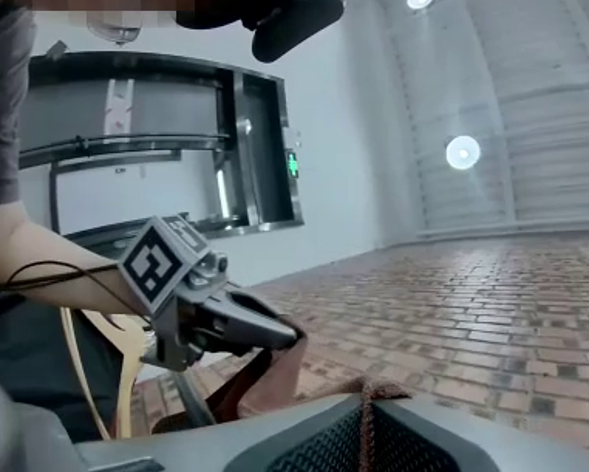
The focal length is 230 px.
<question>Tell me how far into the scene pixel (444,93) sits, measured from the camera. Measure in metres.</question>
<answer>3.488</answer>
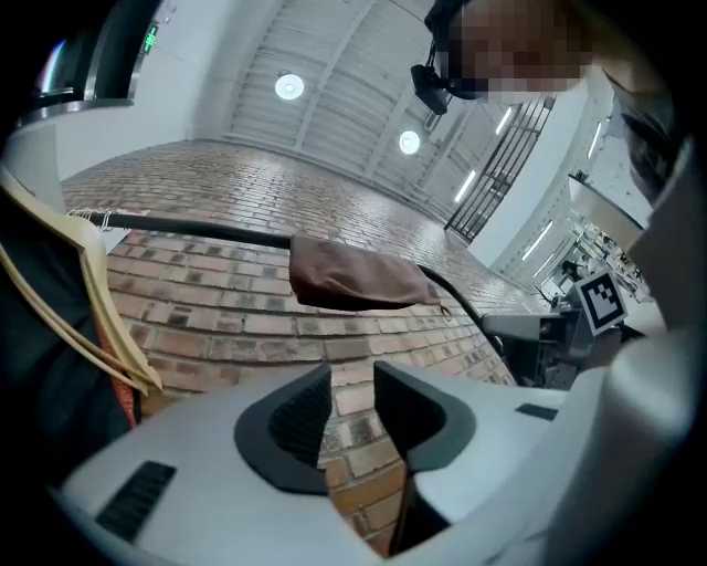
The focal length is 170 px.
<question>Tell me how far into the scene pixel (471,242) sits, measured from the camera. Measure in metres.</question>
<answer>3.183</answer>
